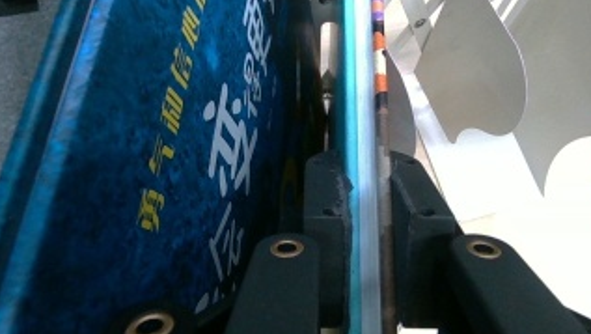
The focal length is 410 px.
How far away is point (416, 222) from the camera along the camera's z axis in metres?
0.076

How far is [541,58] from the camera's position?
293 millimetres

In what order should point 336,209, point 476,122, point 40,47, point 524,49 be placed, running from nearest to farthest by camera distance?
point 336,209
point 476,122
point 524,49
point 40,47

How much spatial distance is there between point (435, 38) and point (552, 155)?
136 millimetres

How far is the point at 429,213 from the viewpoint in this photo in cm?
7.8

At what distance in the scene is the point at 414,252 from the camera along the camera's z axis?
77mm

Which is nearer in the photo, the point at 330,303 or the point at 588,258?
the point at 330,303

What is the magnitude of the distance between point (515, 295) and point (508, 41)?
8.00 inches

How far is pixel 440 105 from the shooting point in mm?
332

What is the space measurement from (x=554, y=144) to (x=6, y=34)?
139.8cm

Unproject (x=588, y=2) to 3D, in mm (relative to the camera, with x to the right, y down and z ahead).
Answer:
(185, -104, 238)

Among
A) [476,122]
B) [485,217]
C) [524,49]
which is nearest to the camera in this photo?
[476,122]

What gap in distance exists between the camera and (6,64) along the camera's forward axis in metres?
1.158

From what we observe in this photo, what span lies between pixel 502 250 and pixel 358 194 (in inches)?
1.21

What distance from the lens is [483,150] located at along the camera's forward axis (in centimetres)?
35.3

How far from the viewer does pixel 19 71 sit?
1149 millimetres

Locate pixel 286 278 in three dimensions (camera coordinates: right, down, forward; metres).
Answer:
(-0.001, 0.018, 0.065)

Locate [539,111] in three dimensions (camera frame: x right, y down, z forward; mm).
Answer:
(198, -45, 313)

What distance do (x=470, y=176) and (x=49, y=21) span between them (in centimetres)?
128.3

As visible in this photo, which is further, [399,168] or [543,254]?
[543,254]

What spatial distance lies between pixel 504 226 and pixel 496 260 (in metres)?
0.305

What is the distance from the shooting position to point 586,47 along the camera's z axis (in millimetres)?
249
